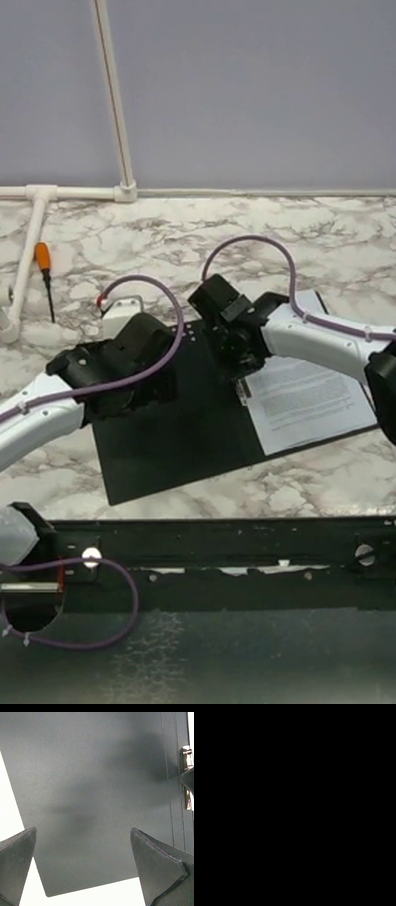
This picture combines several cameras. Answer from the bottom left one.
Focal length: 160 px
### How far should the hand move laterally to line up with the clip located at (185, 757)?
Right 15.1 cm

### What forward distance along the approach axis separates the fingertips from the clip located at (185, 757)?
13.3 cm

